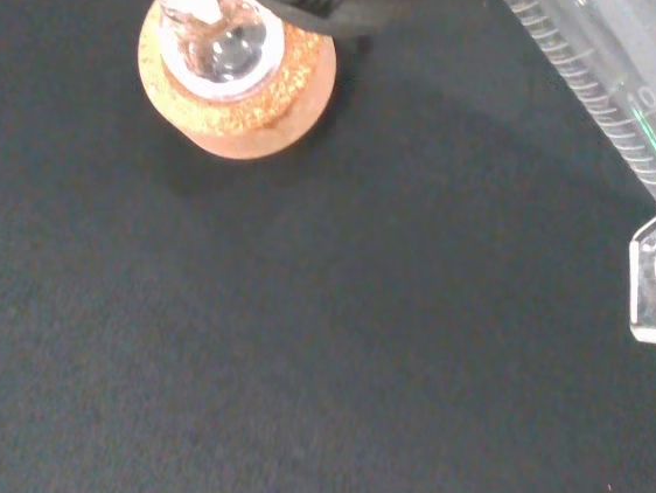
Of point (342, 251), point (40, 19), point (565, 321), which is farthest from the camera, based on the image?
point (40, 19)

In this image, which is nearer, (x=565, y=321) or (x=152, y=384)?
(x=565, y=321)

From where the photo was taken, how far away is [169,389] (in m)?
0.300

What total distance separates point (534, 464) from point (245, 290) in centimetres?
13.3

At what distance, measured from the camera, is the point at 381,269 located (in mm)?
292

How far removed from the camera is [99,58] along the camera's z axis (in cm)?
34.1

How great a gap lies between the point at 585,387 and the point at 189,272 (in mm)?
166

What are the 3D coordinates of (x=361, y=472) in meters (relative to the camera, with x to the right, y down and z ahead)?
(0.013, 0.088, 0.276)

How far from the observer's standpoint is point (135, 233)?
31.9cm

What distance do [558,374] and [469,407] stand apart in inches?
1.38

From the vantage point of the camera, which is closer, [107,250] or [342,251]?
[342,251]

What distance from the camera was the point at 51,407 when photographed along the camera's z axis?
310 millimetres

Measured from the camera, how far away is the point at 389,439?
277 millimetres

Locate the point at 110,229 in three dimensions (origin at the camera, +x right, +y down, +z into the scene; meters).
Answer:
(-0.098, -0.008, 0.322)

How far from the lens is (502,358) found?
10.79 inches

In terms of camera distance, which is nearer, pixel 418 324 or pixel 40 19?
pixel 418 324

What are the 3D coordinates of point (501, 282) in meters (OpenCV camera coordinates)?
(0.068, 0.014, 0.280)

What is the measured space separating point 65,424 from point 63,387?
16mm

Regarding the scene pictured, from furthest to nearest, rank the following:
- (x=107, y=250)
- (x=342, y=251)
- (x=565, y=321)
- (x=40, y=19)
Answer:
1. (x=40, y=19)
2. (x=107, y=250)
3. (x=342, y=251)
4. (x=565, y=321)

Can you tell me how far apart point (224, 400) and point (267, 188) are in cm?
9.2

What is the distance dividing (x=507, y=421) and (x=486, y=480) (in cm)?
2.3

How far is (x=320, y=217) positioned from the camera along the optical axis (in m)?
0.302

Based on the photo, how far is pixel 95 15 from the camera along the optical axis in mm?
346
